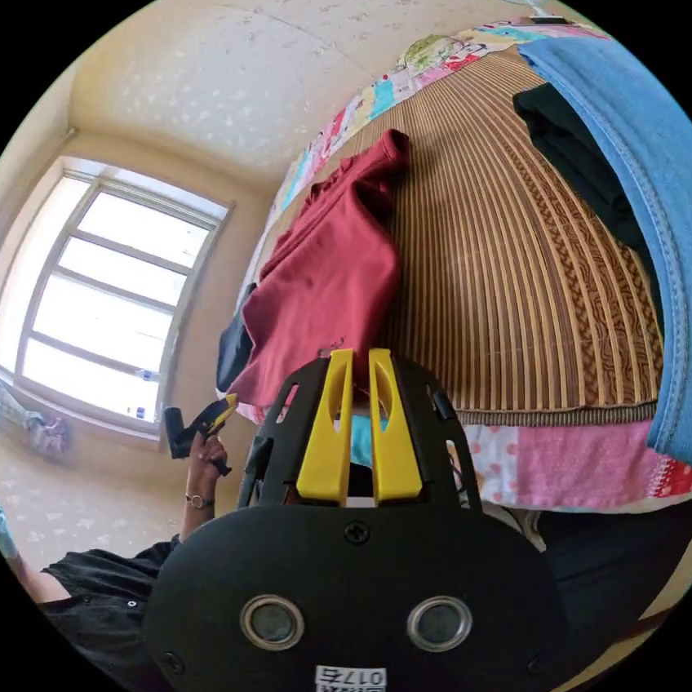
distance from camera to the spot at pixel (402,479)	6.1 centimetres
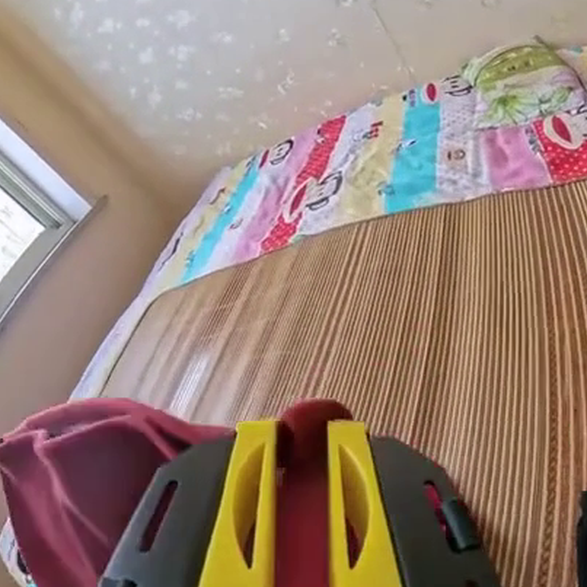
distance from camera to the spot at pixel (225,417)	73.4 centimetres
